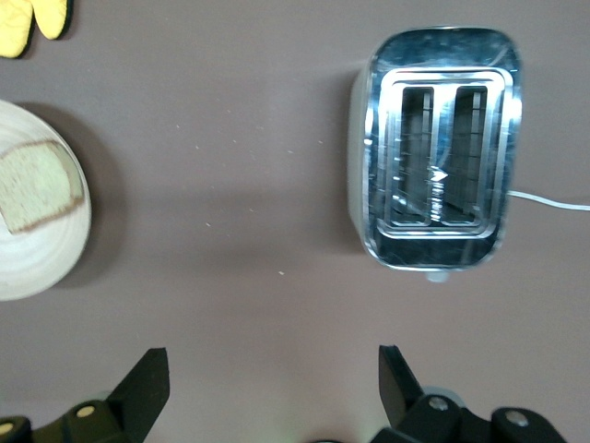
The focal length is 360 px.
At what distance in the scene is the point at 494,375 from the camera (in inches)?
24.07

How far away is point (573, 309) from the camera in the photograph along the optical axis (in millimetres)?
578

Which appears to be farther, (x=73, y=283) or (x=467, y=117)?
(x=73, y=283)

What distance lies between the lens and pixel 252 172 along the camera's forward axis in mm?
554

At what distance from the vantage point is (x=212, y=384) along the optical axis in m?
0.643

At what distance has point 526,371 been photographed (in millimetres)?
607

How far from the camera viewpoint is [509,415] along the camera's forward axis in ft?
0.315

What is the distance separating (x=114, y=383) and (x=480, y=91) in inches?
29.00

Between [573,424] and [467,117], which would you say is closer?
[467,117]

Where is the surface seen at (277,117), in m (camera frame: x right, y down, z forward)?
(-0.029, -0.157, 0.534)

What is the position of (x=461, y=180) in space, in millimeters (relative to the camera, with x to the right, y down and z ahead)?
(191, -49, 413)

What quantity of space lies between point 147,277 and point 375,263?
383mm

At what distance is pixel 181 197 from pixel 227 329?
0.240 metres

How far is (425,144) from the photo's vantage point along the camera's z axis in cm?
37.4

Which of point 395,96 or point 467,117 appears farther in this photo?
point 467,117

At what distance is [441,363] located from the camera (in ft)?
2.005

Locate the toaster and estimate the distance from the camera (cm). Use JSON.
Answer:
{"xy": [438, 148], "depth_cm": 36.3}

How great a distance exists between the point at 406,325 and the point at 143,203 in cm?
47.8
